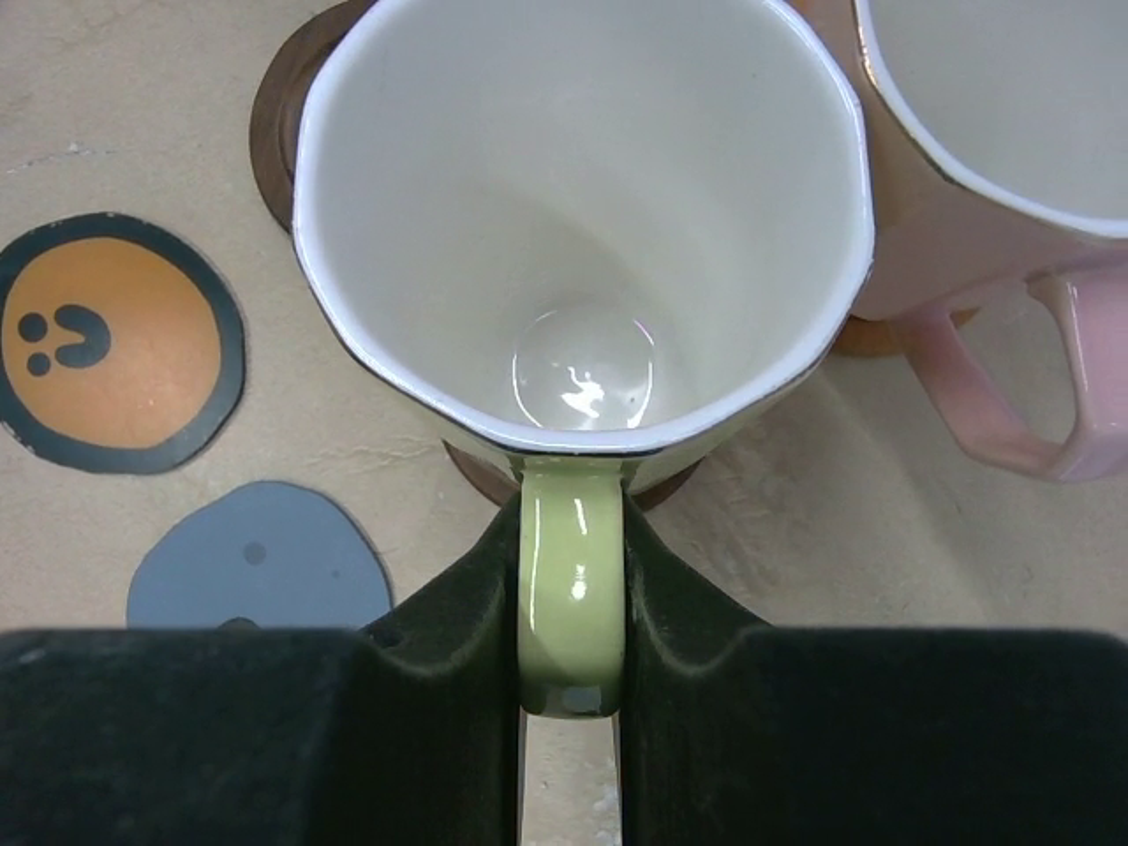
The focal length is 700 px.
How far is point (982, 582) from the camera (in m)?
0.211
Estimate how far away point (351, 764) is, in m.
0.036
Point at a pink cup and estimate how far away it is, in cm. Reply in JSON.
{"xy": [993, 97], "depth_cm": 15.2}
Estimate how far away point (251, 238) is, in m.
0.222
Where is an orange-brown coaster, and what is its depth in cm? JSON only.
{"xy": [118, 318], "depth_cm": 22.2}
